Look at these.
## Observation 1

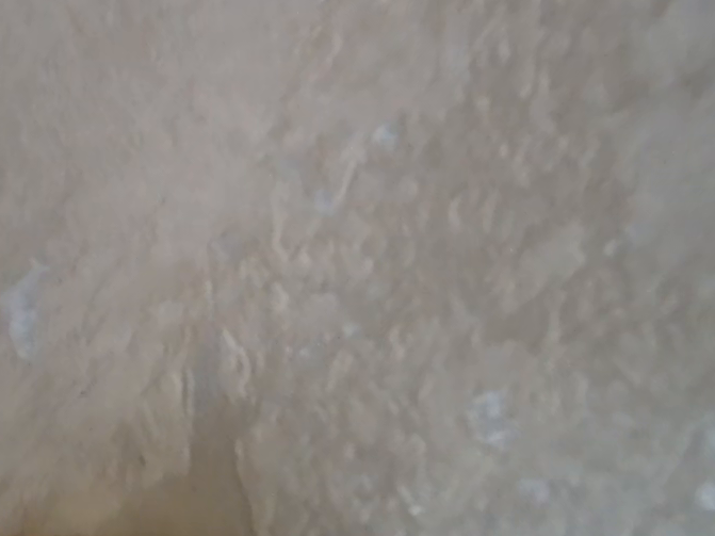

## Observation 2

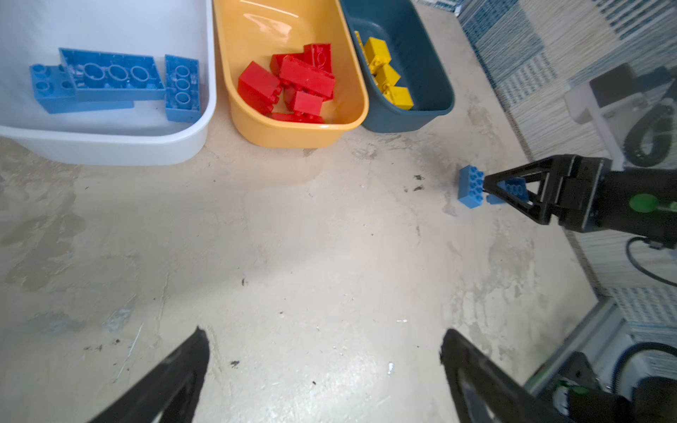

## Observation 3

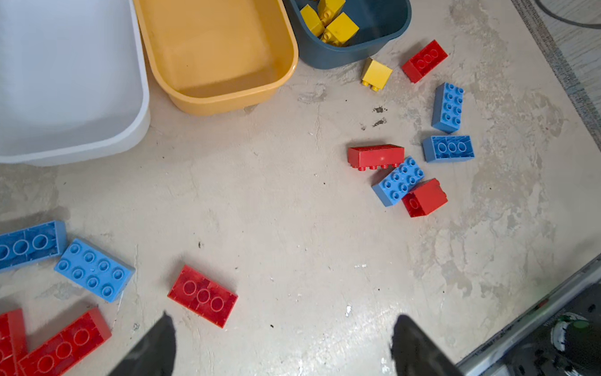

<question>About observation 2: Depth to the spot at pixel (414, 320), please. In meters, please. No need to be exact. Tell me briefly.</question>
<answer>I'd estimate 0.30 meters.</answer>
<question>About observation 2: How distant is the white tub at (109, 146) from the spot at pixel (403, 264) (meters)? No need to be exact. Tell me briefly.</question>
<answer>About 0.32 meters.</answer>
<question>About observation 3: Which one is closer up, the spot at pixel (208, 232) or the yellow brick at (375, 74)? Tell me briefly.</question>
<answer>The spot at pixel (208, 232), by the look of it.</answer>
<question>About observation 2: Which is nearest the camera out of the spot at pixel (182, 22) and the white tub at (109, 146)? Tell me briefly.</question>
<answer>The white tub at (109, 146) is nearer.</answer>
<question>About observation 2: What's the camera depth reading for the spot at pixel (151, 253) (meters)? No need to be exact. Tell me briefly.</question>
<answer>0.21 meters or so.</answer>
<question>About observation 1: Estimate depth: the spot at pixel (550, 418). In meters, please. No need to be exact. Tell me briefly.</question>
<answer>It's about 0.11 meters away.</answer>
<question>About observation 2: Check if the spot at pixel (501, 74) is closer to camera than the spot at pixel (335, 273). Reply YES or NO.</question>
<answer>NO.</answer>
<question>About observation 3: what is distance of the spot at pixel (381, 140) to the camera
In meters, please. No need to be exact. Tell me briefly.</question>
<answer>Somewhere near 0.42 meters.</answer>
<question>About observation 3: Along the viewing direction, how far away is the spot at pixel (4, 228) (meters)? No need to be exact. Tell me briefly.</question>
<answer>The camera is 0.29 meters from the spot at pixel (4, 228).</answer>
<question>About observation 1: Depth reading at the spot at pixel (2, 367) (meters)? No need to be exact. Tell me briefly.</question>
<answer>About 0.09 meters from the camera.</answer>
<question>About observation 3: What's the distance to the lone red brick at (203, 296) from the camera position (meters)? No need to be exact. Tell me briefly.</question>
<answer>I'd say 0.32 meters.</answer>
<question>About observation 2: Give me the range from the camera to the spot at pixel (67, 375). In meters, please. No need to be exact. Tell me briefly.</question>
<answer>It's about 0.17 meters away.</answer>
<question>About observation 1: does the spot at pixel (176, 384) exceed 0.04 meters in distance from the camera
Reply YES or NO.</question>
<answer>YES.</answer>
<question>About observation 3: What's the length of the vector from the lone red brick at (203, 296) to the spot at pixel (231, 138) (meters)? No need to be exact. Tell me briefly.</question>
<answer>Close to 0.17 meters.</answer>
